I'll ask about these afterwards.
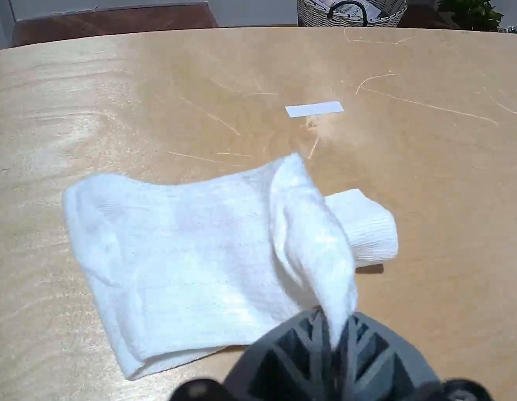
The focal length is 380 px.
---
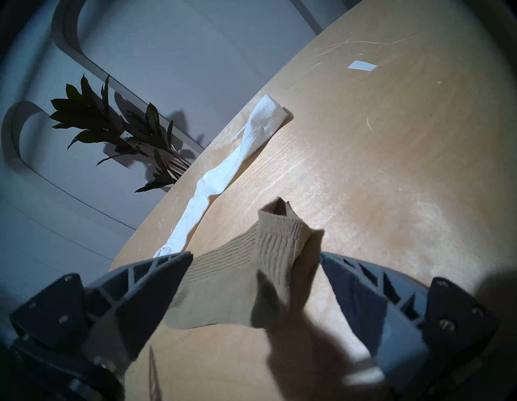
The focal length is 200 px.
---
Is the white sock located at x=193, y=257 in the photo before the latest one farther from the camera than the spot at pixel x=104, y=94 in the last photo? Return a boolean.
false
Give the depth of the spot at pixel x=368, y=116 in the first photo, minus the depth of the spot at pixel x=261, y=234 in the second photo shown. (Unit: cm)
15.3
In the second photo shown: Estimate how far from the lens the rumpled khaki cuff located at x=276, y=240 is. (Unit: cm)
12.1
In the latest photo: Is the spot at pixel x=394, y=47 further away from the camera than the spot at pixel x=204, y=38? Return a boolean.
false
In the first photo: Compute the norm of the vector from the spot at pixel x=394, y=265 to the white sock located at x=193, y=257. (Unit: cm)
11.4
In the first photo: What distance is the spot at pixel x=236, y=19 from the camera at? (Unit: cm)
164.5
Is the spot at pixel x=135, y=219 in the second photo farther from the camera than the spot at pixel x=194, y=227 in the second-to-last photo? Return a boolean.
true
